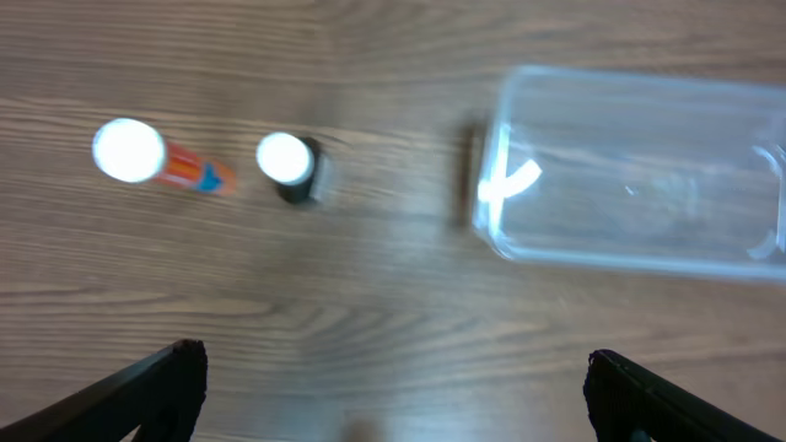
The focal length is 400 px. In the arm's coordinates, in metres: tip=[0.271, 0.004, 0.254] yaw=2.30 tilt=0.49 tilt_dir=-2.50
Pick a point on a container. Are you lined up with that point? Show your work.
Container: at (631, 171)
Going straight down, the gripper lands at: (378, 270)
Offset right in the picture ≈ 0.233 m
Offset up in the picture ≈ 0.093 m
Picture right, in the arm's axes = (cos(yaw), sin(yaw)) = (cos(2.30), sin(2.30)) = (-0.666, 0.746)
Picture up, in the arm's axes = (-sin(yaw), cos(yaw)) = (-0.746, -0.666)
Move = offset right · picture right + offset up · picture up = 0.233 · (-0.666, 0.746) + 0.093 · (-0.746, -0.666) = (-0.225, 0.112) m
New position = tip + move = (0.271, 0.004) + (-0.225, 0.112) = (0.046, 0.116) m
Distance to move = √((-0.225)² + 0.112²) = 0.251 m
Lined up (within 0.02 m)? 0.251 ≥ 0.02, so no
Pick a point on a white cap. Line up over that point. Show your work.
White cap: at (129, 146)
Going straight down, the gripper lands at: (378, 270)
Offset right in the picture ≈ -0.140 m
Offset up in the picture ≈ 0.077 m
Picture right, in the arm's axes = (cos(yaw), sin(yaw)) = (cos(2.30), sin(2.30)) = (-0.666, 0.746)
Picture up, in the arm's axes = (-sin(yaw), cos(yaw)) = (-0.746, -0.666)
Move = offset right · picture right + offset up · picture up = -0.140 · (-0.666, 0.746) + 0.077 · (-0.746, -0.666) = (0.036, -0.156) m
New position = tip + move = (0.271, 0.004) + (0.036, -0.156) = (0.307, -0.152) m
Distance to move = √(0.036² + (-0.156)²) = 0.160 m
Lined up already (within 0.02 m)? 0.160 ≥ 0.02, so no
